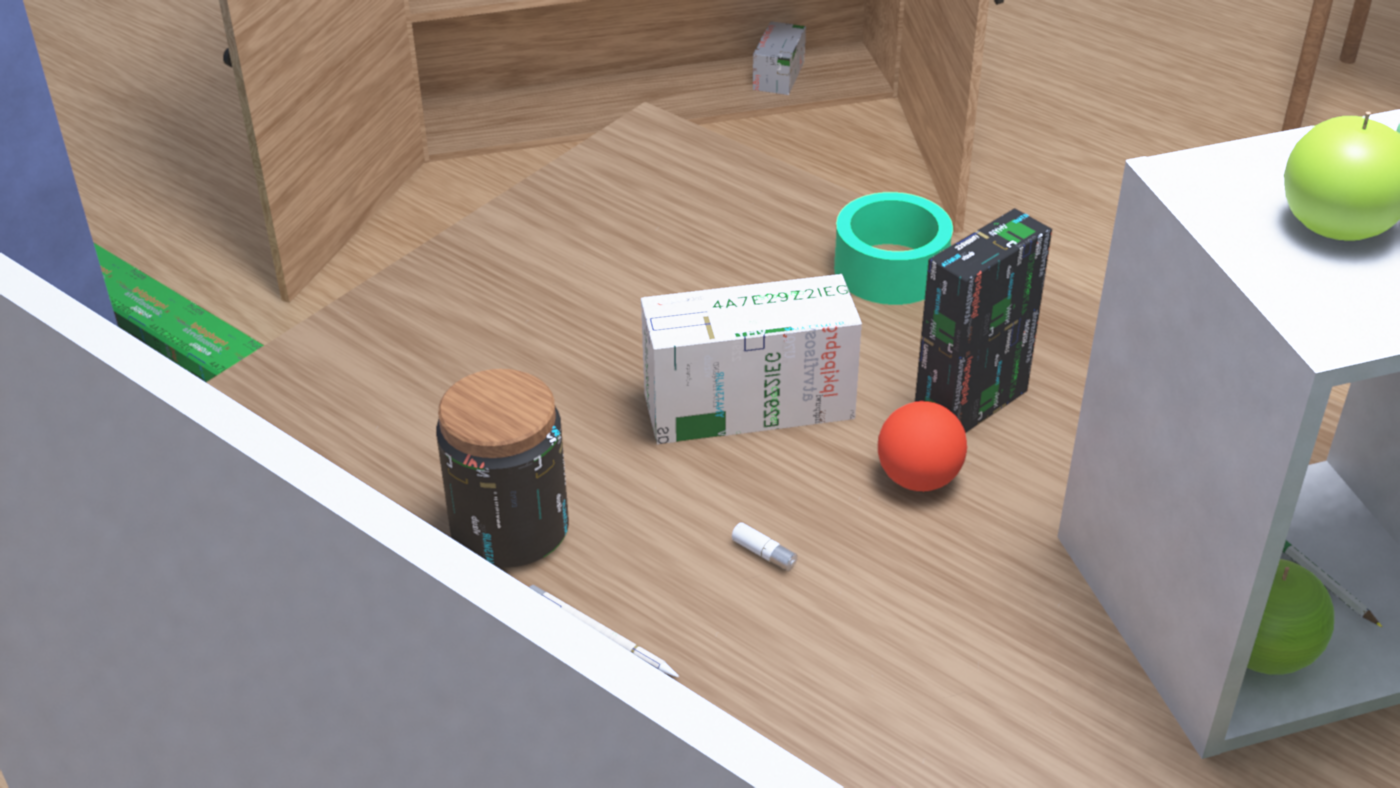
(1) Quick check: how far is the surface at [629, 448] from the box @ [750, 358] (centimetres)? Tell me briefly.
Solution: approx 12 centimetres
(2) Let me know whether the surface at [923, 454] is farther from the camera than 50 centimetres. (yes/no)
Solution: yes
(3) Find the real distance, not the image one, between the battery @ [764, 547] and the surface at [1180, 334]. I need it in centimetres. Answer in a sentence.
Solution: It's about 35 centimetres.
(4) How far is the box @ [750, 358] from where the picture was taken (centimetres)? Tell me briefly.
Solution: Estimated at 131 centimetres.
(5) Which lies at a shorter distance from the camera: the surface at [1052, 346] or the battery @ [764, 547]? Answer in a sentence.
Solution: Pretty sure it's the battery @ [764, 547].
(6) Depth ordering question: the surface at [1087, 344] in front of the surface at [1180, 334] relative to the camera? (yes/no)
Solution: no
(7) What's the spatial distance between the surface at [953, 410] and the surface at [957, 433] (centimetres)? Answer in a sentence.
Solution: The distance is about 5 centimetres.
